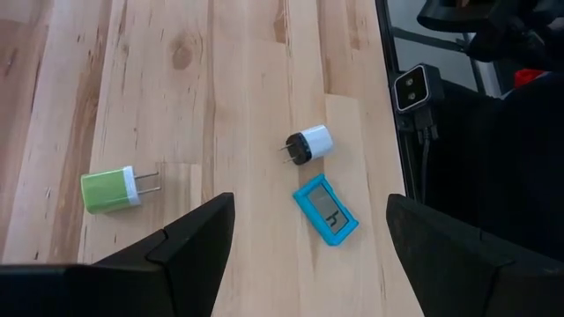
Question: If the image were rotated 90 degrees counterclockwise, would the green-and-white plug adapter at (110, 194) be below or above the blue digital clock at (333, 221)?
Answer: below

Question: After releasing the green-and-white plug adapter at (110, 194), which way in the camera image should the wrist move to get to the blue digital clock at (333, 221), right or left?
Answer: right

